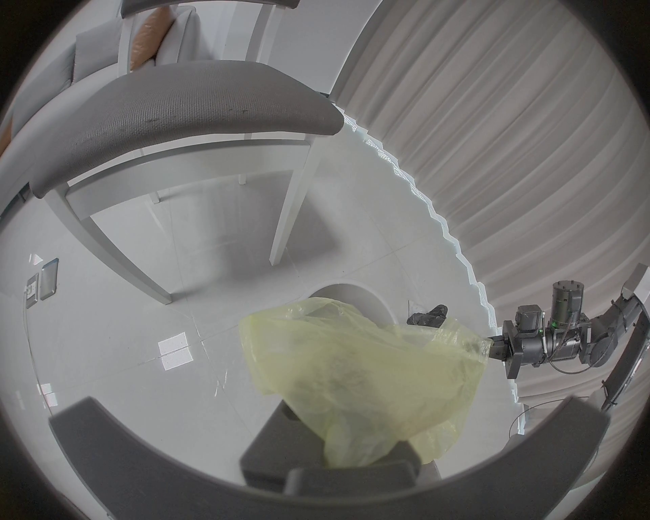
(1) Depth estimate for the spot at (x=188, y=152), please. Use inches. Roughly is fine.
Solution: 5 inches.
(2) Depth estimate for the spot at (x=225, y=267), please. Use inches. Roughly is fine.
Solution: 19 inches.
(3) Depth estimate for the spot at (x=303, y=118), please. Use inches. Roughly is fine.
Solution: 6 inches.
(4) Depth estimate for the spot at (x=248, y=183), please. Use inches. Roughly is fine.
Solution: 25 inches.
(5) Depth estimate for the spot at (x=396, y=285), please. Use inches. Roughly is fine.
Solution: 28 inches.
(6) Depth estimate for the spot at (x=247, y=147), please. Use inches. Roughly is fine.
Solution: 6 inches.
